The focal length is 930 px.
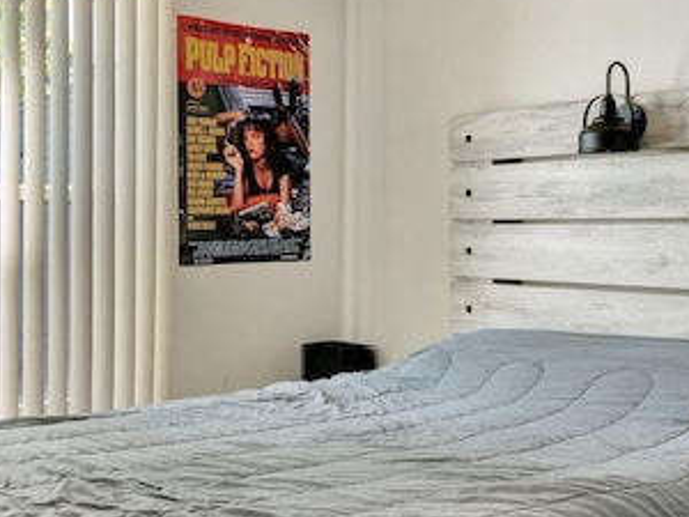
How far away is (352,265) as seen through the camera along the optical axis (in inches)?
157

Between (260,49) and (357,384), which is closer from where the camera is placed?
(357,384)

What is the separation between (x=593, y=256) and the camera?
296cm

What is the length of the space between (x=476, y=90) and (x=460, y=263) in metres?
0.65

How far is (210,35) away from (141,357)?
4.08 ft

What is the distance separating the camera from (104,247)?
3.22 metres

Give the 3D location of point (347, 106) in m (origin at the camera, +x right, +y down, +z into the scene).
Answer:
(0.02, -0.65, 4.00)

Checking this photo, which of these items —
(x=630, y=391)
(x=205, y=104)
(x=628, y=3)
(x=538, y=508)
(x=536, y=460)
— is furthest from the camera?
(x=205, y=104)

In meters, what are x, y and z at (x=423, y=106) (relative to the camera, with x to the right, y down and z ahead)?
(0.31, -0.60, 3.67)

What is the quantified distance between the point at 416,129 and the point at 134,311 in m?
1.31

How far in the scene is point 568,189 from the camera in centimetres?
303

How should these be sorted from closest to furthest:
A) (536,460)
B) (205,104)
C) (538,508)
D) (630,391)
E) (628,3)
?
(538,508) < (536,460) < (630,391) < (628,3) < (205,104)

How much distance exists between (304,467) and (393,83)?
228 cm

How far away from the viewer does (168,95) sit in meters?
3.37

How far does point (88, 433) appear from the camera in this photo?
2144 mm

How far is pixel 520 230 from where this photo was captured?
125 inches

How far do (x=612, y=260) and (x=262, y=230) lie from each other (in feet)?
4.70

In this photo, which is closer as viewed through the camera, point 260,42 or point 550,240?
point 550,240

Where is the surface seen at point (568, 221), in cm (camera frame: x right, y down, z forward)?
(73, -12, 304)

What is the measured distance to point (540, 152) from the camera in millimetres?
3116

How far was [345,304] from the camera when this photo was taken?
158 inches

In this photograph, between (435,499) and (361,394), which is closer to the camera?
(435,499)

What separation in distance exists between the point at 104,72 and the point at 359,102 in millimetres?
1168
